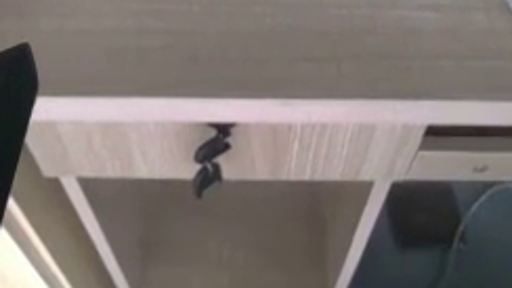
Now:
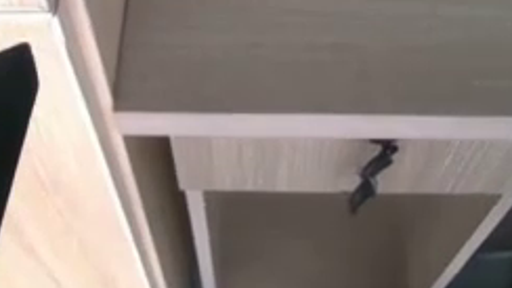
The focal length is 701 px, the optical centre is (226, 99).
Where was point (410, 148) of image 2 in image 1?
[253, 132]
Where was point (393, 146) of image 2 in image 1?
[227, 129]
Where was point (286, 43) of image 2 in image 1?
[119, 28]
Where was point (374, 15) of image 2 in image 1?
[211, 1]
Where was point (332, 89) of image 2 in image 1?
[157, 73]
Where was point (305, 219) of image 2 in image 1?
[229, 212]
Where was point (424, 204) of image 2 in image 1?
[335, 196]
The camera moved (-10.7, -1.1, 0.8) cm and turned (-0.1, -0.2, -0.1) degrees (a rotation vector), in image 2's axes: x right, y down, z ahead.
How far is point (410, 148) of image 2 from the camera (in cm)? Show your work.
Same point in image 1: (253, 132)
Lens distortion: small
Corrected for the turn = (253, 132) rotated by (0.1, 0.2, 0.1) degrees = (255, 131)
Disparity in x = 255 - 410 = -155 px
Pixels from centre = 255 - 226 = 29 px
Depth = (focal length × move right - pixels from centre × move ahead) / disparity = (701 × (-10.7) - 29 × 0.8) / (-155) = (-7500.7 - 23.2) / (-155) = -7523.9 / (-155) = 48.5 cm
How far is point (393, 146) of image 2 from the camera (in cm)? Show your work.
Same point in image 1: (227, 129)
Lens distortion: small
Corrected for the turn = (227, 129) rotated by (0.1, 0.2, 0.1) degrees = (229, 128)
Disparity in x = 229 - 393 = -164 px
Pixels from centre = 229 - 226 = 3 px
Depth = (focal length × move right - pixels from centre × move ahead) / disparity = (701 × (-10.7) - 3 × 0.8) / (-164) = (-7500.7 - 2.4) / (-164) = -7503.1 / (-164) = 45.8 cm
